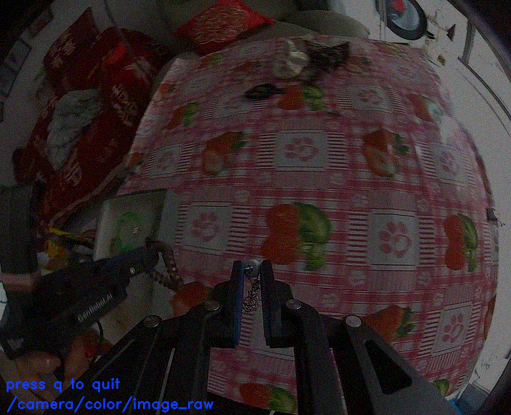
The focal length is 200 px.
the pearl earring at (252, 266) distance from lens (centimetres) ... 12.3
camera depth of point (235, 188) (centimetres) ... 27.7
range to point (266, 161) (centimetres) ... 27.3
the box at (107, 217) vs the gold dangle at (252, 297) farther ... box
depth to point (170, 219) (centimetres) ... 27.9
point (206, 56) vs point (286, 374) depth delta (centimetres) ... 26.4
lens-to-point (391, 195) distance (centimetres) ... 20.2
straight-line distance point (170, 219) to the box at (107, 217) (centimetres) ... 20.4
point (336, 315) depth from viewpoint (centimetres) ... 19.0
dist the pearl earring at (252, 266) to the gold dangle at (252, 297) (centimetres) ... 2.2
